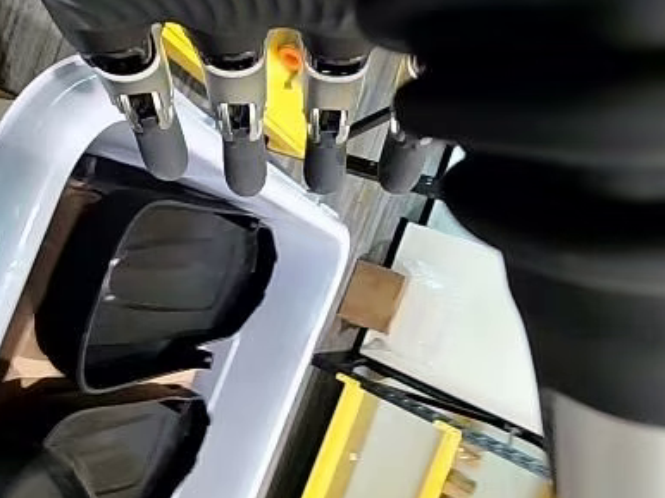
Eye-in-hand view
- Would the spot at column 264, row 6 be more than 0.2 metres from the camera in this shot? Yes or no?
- No
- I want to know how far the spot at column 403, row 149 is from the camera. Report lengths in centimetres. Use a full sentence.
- Along the camera's viewing axis, the spot at column 403, row 149 is 16.0 centimetres out.
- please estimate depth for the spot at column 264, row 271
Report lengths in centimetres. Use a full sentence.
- In camera coordinates, the spot at column 264, row 271 has a depth of 51.9 centimetres.
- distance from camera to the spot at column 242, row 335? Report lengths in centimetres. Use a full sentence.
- From where the picture was taken, the spot at column 242, row 335 is about 54.4 centimetres away.
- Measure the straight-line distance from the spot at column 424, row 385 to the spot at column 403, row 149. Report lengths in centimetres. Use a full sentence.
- The straight-line distance between the spot at column 424, row 385 and the spot at column 403, row 149 is 175.2 centimetres.
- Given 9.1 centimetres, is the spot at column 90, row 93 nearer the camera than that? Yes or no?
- No
